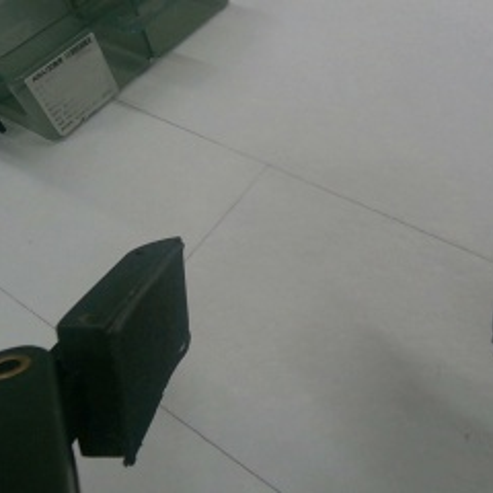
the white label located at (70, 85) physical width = 3 centimetres
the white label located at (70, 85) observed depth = 18 centimetres
